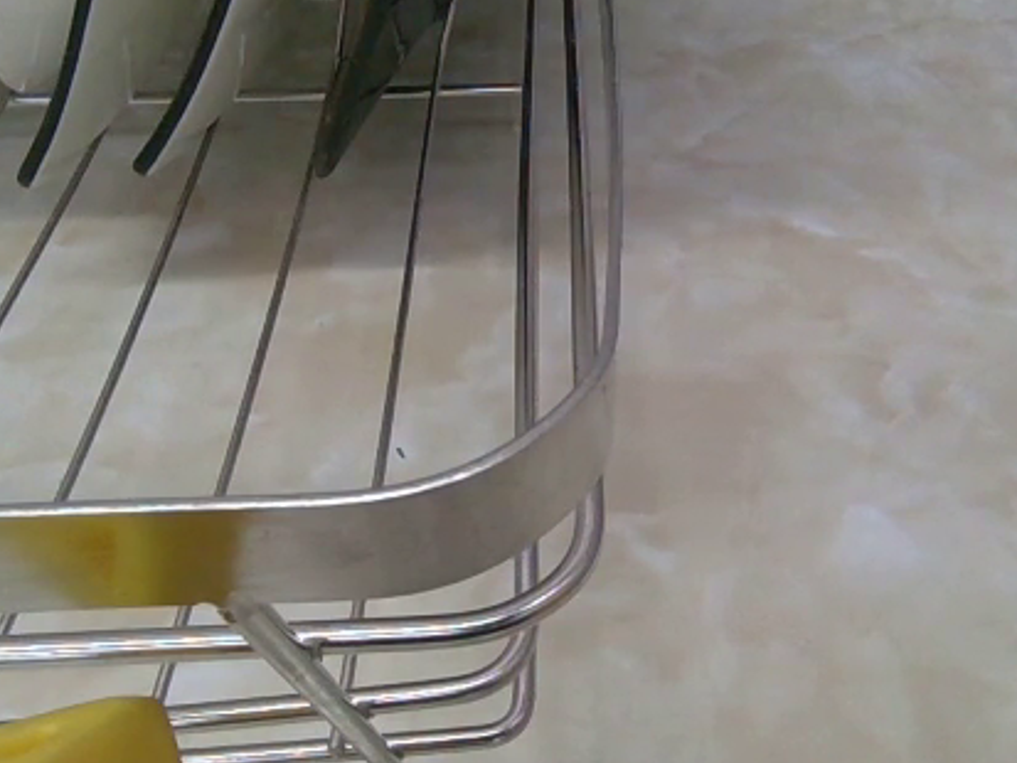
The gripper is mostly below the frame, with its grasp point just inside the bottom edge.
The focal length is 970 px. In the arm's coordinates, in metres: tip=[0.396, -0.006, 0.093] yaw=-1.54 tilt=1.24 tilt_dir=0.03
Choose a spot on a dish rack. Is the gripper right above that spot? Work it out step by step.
Dish rack: at (373, 540)
Going straight down, the gripper lands: below the picture
Offset right in the picture ≈ -0.024 m
Offset up in the picture ≈ 0.007 m
Picture right, in the arm's axes = (cos(yaw), sin(yaw)) = (cos(-1.54), sin(-1.54)) = (0.031, -1.000)
Picture up, in the arm's axes = (-sin(yaw), cos(yaw)) = (1.000, 0.031)
Move = offset right * picture right + offset up * picture up = -0.024 * (0.031, -1.000) + 0.007 * (1.000, 0.031) = (0.006, 0.024) m
New position = tip + move = (0.396, -0.006) + (0.006, 0.024) = (0.402, 0.018) m
Distance to move = sqrt(0.006^2 + 0.024^2) = 0.025 m
Lined up (within 0.02 m)? 0.025 >= 0.02, so no
